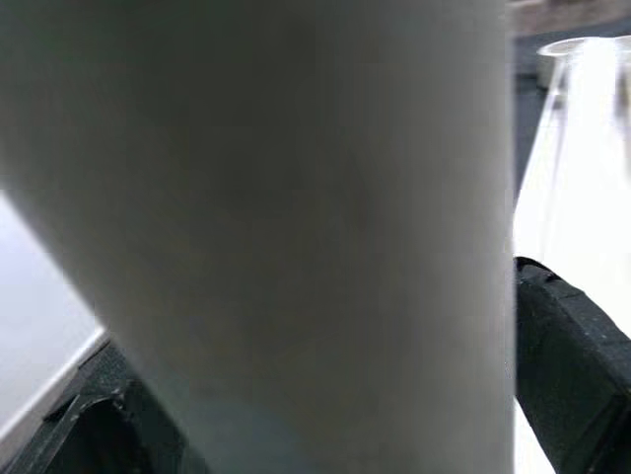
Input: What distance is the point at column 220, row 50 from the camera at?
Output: ~4.2 centimeters
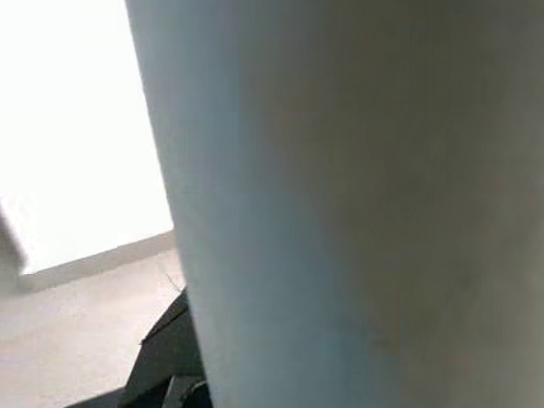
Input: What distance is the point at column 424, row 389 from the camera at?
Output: ~5.5 centimeters
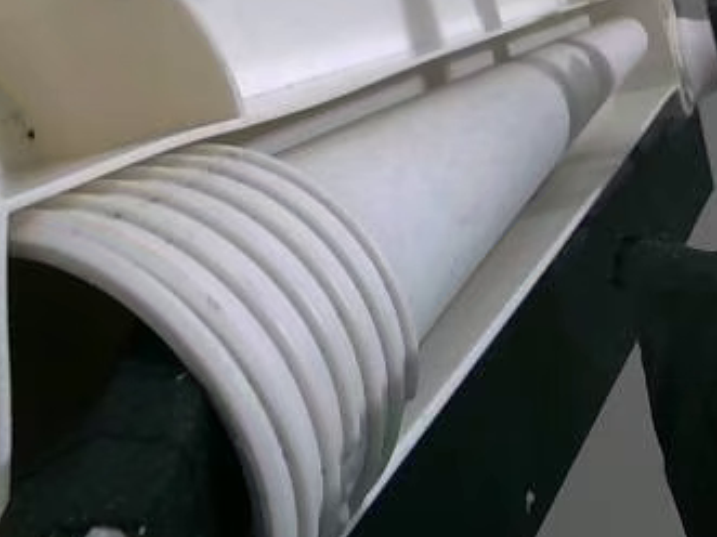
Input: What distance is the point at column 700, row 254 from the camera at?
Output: ~8.9 centimeters
